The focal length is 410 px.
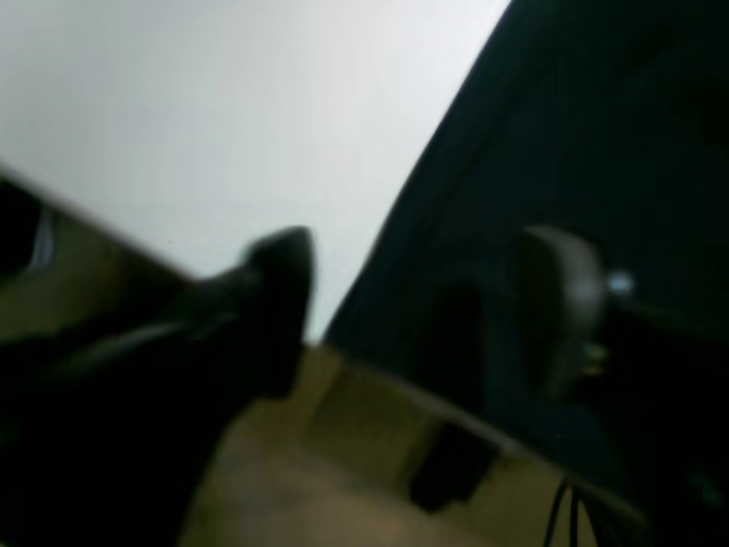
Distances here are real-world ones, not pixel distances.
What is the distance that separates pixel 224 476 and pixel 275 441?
140 mm

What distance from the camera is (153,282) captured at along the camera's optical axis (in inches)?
36.66

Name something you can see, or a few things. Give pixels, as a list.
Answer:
- large black cotton T-shirt (685, 152)

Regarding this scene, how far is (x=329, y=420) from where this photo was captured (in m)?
0.94

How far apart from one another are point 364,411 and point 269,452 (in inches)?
9.14

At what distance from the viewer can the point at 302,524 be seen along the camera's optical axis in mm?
955

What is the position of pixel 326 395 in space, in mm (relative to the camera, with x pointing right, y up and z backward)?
(-81, -272, -938)

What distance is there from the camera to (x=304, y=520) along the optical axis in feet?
3.13

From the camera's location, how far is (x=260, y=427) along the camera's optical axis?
95.8cm

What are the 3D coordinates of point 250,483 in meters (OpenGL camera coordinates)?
(-0.250, -0.473, -0.962)

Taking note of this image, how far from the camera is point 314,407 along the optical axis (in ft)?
3.09

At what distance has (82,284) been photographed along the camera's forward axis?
948 mm

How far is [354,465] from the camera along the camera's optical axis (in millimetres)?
942

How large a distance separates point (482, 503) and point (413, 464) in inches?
7.60

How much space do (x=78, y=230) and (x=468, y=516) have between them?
1.06 m
